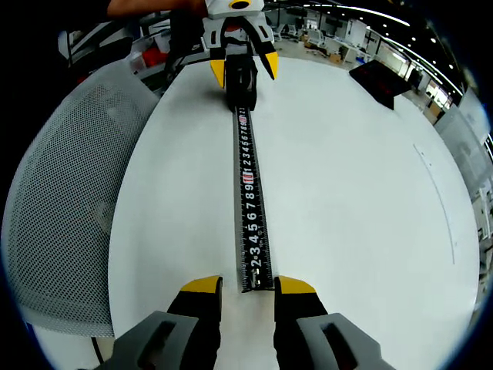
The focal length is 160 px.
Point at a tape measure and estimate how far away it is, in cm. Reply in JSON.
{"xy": [256, 269], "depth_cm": 12.1}
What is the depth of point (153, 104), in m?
0.270
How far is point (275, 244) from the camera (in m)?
0.139
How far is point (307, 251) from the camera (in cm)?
13.6
